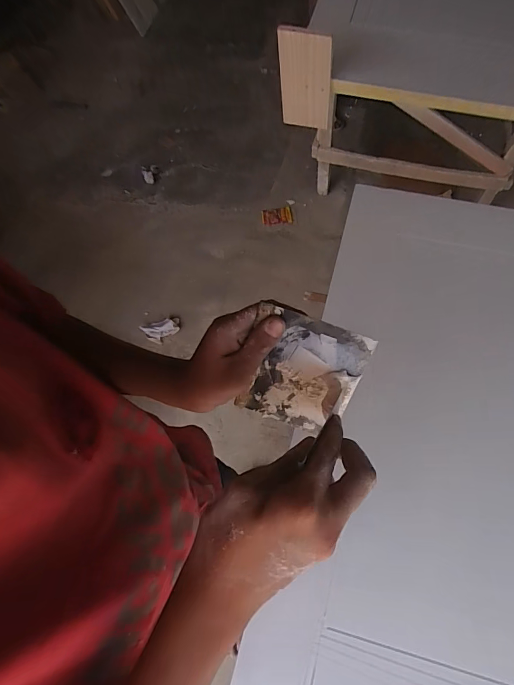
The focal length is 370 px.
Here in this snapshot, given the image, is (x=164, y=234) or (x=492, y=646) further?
(x=164, y=234)

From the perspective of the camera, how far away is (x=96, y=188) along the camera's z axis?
77.27 inches

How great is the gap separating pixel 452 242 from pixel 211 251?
1284 millimetres

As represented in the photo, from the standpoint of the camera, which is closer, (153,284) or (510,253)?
(510,253)

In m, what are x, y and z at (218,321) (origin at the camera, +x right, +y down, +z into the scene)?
(-0.031, -0.019, 0.322)

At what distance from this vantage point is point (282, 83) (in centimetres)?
99.3

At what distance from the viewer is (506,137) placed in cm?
125.1

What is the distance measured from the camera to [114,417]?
14.32 inches

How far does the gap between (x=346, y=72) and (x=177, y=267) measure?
109.9cm

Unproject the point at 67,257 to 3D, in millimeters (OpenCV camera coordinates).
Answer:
(-975, -452, 2071)

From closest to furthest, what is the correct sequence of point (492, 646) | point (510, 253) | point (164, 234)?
1. point (492, 646)
2. point (510, 253)
3. point (164, 234)

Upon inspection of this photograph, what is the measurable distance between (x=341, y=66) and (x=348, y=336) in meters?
1.14

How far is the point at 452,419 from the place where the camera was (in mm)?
718

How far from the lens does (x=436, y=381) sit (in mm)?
748

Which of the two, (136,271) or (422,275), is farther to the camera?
(136,271)

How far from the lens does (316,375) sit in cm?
32.6

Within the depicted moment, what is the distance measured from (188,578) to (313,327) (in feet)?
0.65

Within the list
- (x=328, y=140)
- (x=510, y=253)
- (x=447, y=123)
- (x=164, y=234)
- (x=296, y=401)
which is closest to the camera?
(x=296, y=401)

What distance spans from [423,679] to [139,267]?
1.83m

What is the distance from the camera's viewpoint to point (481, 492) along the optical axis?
648 mm

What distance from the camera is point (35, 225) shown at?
2.10m

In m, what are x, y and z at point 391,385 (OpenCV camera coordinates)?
(0.293, 0.090, 0.770)

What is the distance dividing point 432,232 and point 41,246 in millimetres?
2044
